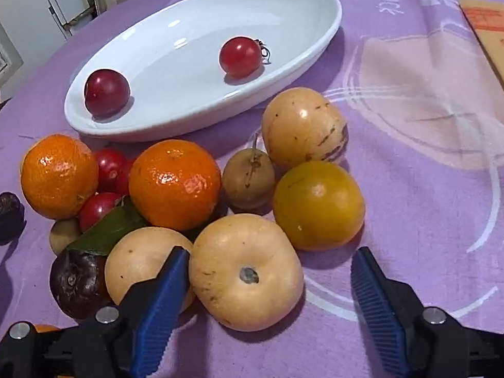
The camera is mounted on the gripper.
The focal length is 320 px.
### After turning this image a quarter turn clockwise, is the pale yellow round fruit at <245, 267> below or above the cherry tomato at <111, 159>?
Below

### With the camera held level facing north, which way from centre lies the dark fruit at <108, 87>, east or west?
West

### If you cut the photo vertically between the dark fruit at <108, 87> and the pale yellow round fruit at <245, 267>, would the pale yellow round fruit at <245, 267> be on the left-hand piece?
No

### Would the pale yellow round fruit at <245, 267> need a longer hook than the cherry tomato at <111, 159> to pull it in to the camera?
No

